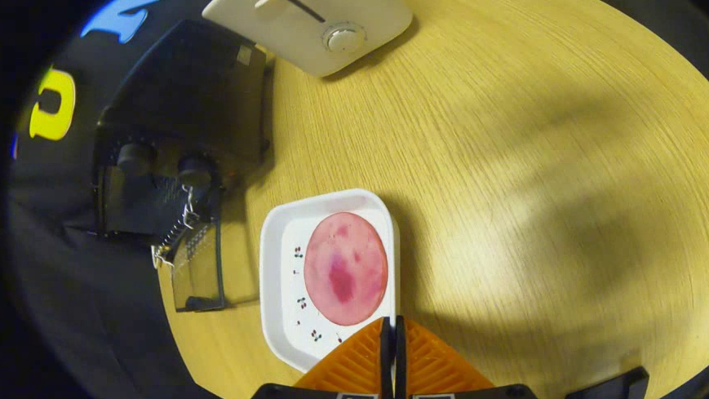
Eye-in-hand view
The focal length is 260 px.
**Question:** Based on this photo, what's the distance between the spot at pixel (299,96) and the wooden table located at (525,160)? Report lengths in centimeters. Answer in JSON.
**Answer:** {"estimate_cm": 26.2}

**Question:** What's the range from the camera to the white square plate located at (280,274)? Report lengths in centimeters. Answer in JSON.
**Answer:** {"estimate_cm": 22.6}

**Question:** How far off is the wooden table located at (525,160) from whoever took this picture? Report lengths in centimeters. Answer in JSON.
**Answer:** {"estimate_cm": 13.1}

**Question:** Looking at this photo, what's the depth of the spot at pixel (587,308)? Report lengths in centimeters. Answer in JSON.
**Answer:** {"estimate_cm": 8.1}

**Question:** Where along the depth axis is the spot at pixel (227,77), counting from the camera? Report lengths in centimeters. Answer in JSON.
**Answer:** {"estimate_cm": 26.2}

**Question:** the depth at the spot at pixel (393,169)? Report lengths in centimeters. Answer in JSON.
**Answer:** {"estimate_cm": 18.8}

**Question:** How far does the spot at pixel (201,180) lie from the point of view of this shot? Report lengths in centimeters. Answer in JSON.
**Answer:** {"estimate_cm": 23.6}

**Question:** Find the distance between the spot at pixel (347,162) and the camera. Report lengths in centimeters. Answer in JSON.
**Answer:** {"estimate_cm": 21.7}

